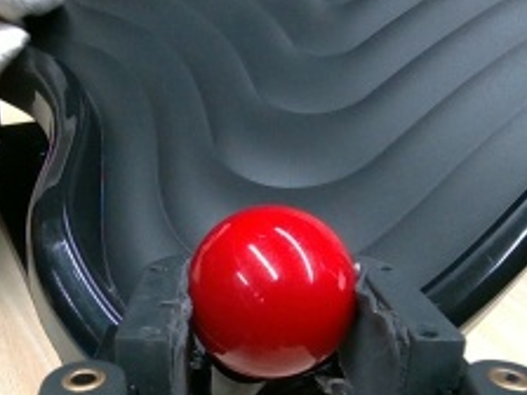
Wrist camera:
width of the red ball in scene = 0.027 m
